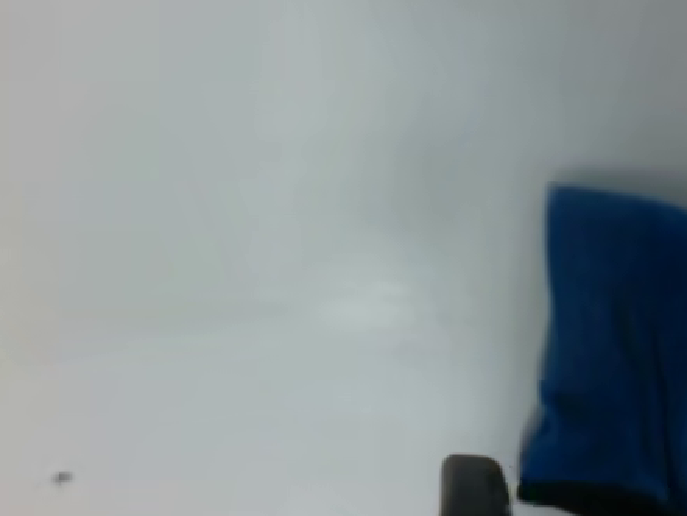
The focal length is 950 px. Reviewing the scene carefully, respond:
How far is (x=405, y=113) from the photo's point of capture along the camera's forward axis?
0.843 ft

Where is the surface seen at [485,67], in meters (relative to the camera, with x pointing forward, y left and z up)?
(0.252, -0.038, 0.050)

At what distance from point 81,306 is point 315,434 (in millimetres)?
80

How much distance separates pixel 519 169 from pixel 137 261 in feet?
0.367

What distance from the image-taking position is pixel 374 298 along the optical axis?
10.84 inches

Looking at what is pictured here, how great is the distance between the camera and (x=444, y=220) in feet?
0.874

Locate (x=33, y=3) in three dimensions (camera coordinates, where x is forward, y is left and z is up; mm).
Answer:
(251, 81, 67)

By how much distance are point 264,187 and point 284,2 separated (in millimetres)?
51

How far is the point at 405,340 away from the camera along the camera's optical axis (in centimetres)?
27.9

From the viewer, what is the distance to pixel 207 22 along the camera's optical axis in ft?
0.823

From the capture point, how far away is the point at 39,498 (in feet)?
0.994

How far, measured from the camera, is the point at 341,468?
29.4 cm

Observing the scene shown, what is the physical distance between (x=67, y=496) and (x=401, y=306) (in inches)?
4.87

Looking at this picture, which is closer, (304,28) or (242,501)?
(304,28)

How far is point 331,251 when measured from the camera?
271mm

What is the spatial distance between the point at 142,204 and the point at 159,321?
0.118 ft

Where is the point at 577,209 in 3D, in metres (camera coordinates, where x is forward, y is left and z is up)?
(0.263, -0.065, 0.013)

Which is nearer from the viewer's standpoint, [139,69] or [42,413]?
[139,69]

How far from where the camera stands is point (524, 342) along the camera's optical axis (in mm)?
277

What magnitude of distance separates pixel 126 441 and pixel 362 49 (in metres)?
0.140

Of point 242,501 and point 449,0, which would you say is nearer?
point 449,0
